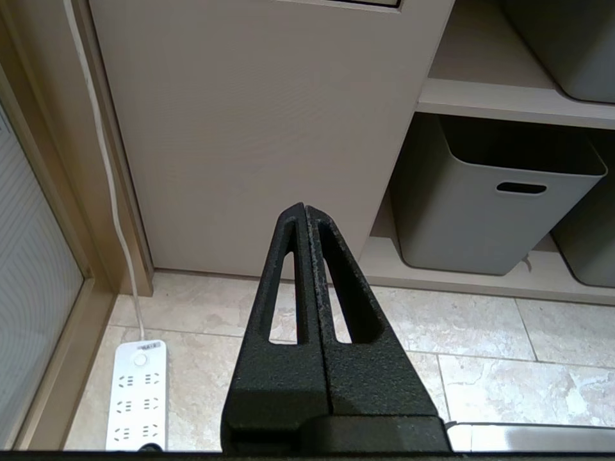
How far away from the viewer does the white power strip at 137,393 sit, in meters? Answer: It's 0.689 meters away.
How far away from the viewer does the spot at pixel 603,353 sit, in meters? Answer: It's 0.894 meters away.
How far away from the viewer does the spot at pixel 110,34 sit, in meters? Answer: It's 0.486 meters away.
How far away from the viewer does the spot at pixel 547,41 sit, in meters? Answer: It's 0.681 meters away.
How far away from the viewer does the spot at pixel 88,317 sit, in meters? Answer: It's 0.706 meters away.
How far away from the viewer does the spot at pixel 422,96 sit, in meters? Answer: It's 0.599 meters away.
